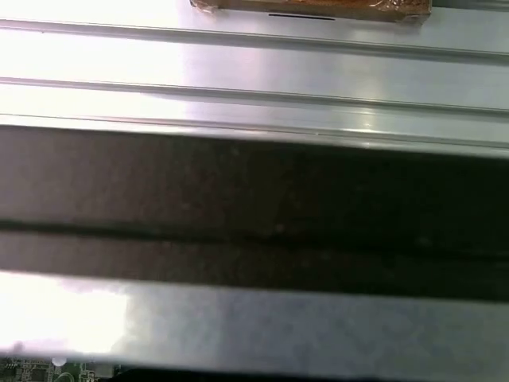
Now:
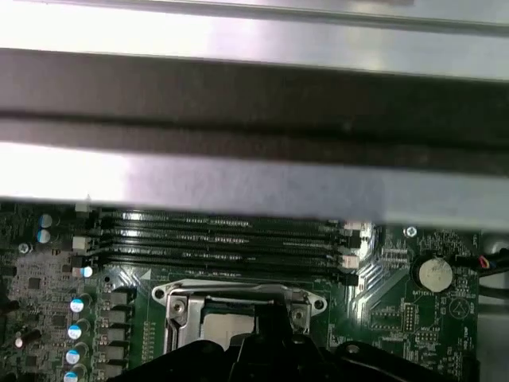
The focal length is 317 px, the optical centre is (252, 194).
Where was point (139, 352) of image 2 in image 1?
out of view
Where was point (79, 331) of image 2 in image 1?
out of view
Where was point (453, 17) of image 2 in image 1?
[458, 47]
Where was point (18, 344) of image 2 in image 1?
out of view
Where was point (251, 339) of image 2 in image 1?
out of view
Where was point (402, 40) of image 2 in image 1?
[406, 69]
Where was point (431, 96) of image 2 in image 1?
on the gripper
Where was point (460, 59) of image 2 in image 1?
[467, 88]
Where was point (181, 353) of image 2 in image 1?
on the gripper
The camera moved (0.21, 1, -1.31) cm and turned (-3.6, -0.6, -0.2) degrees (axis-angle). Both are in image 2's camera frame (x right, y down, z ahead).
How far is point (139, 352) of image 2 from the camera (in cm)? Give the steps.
Match in image 1: out of view, so can't triangulate
Depth ≈ 18.3 cm
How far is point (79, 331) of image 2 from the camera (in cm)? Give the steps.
Match in image 1: out of view, so can't triangulate
Depth ≈ 17.6 cm
